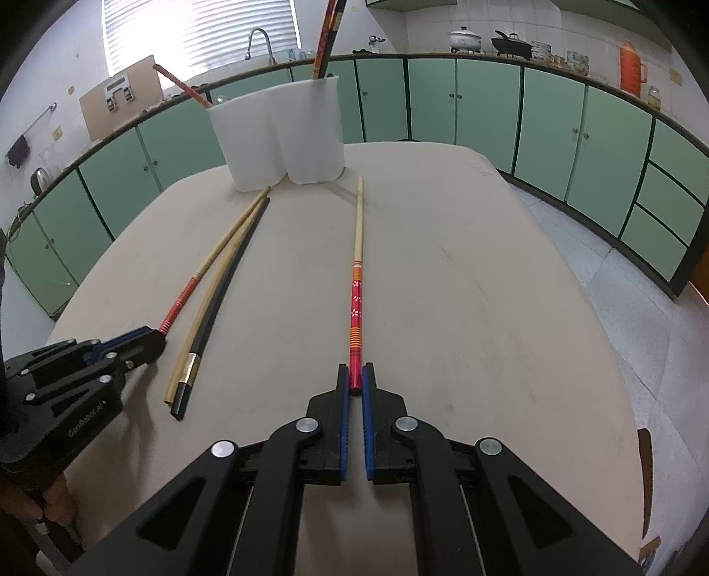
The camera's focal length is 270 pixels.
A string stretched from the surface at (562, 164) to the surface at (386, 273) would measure 58.3 inches.
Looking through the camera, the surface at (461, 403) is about 4.4 inches away.
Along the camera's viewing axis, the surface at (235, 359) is 5.6 inches out.
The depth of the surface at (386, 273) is 6.9 inches.
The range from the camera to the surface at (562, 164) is 37.7 inches.
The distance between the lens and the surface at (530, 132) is 40.0 inches.
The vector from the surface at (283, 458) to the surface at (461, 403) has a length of 3.3 inches.
